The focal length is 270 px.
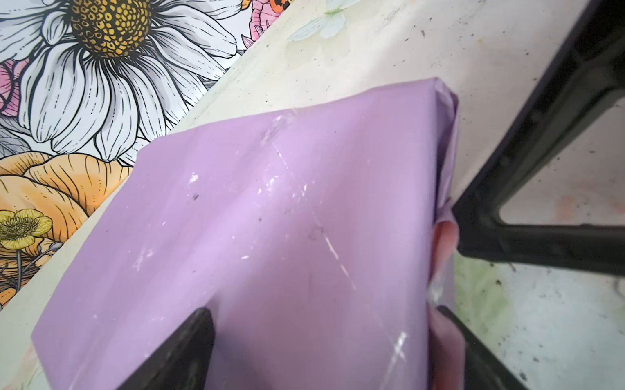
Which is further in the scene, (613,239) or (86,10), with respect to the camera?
(86,10)

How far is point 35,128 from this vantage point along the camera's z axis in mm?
342

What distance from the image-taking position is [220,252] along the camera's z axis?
0.112 metres

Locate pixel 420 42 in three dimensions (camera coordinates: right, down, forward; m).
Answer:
(0.094, -0.124, 0.225)

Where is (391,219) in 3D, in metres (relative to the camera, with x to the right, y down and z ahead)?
(0.023, 0.007, 0.082)

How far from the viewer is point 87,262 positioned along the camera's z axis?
168mm

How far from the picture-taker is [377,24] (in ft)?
0.876

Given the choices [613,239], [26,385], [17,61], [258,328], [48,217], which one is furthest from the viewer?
[48,217]

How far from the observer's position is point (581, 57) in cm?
6.0

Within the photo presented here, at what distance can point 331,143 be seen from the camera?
10.7 centimetres

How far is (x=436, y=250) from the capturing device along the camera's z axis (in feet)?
0.255

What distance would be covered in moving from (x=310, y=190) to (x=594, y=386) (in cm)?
12.1

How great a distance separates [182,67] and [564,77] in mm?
445

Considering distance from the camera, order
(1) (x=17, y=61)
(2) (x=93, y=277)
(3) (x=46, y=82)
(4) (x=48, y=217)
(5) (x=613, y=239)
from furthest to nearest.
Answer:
(4) (x=48, y=217), (3) (x=46, y=82), (1) (x=17, y=61), (2) (x=93, y=277), (5) (x=613, y=239)

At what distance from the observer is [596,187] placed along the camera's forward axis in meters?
0.124

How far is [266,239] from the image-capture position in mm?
102

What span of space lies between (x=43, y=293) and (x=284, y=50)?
39.0cm

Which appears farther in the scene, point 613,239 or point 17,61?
point 17,61

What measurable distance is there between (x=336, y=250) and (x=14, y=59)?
0.427 m

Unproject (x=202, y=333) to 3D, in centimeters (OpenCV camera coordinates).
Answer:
(-3.2, 3.8, 8.7)

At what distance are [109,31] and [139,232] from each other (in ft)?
1.042

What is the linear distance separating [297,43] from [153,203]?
259 millimetres

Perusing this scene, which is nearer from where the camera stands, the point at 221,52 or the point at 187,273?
the point at 187,273
